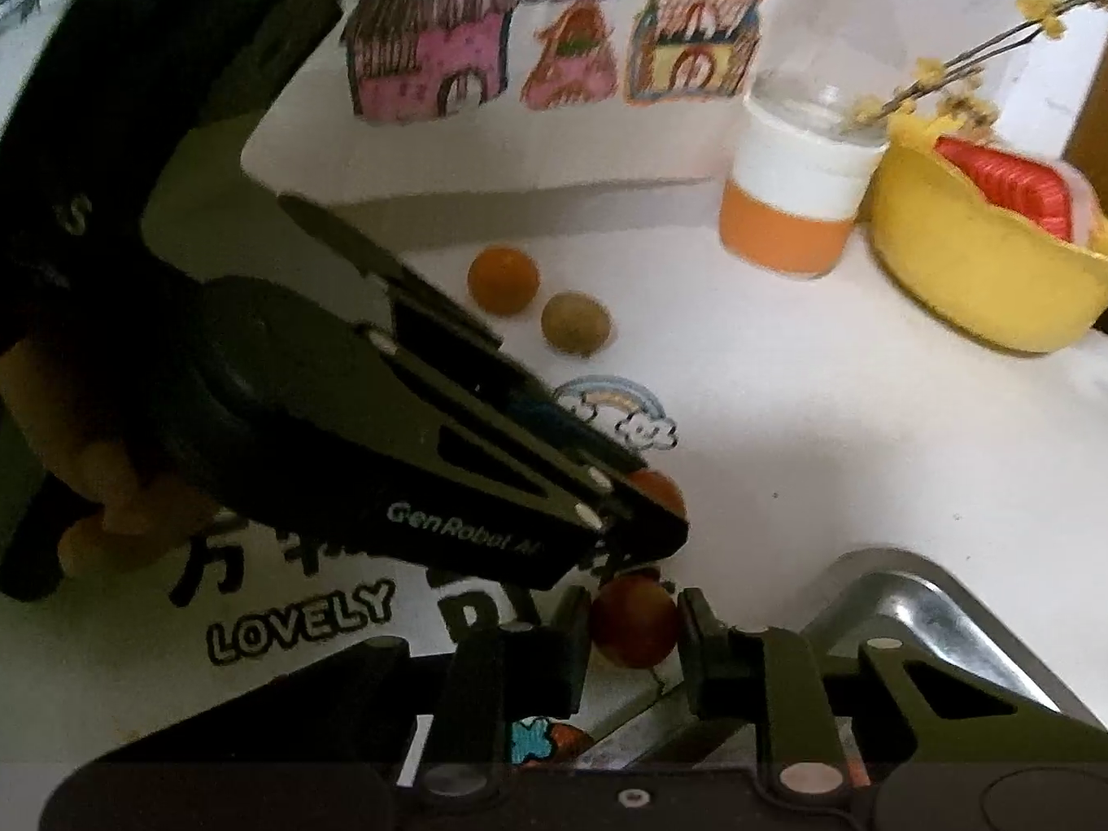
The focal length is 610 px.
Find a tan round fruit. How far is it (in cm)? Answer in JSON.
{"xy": [575, 321], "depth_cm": 24.8}
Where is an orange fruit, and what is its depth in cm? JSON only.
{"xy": [503, 273], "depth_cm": 26.0}
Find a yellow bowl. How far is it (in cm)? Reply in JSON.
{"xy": [982, 265], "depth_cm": 28.0}
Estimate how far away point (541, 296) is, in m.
0.29
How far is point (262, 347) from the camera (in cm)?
7.6
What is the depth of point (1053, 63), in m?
0.33
